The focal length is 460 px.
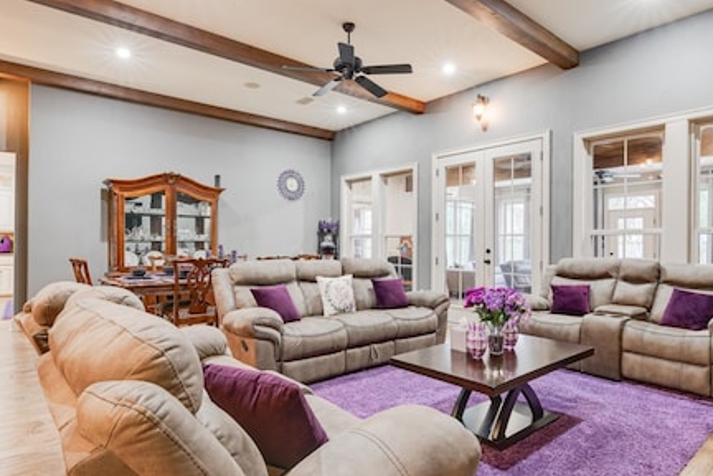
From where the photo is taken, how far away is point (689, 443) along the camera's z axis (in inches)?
96.0

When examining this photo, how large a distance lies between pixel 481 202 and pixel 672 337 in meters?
2.88

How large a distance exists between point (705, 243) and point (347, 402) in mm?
3707

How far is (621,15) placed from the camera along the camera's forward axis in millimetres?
4132

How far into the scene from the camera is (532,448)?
7.80ft

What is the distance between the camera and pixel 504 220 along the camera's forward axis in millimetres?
5678

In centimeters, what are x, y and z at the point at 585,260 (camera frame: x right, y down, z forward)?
(227, 23, 447)

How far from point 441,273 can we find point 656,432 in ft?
12.5

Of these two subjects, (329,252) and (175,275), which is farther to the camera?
(329,252)

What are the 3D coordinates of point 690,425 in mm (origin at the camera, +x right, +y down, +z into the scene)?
(2016, 1131, 2678)

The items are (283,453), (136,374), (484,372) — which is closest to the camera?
(136,374)

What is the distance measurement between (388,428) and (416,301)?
343 cm

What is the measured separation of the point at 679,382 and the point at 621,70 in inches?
120

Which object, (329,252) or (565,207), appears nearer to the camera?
(565,207)

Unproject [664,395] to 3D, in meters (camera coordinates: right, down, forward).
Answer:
(2.20, 1.13, 3.19)

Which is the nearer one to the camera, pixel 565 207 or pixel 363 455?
pixel 363 455

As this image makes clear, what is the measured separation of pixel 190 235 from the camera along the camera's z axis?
6477 mm

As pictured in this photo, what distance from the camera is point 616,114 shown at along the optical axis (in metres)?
4.59

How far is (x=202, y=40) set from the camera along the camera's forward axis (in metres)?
4.49

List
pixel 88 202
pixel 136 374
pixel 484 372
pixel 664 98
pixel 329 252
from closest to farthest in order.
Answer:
pixel 136 374 < pixel 484 372 < pixel 664 98 < pixel 88 202 < pixel 329 252

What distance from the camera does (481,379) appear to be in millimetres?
2314

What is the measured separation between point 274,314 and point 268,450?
2.26m

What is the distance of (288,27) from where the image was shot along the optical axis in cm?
441
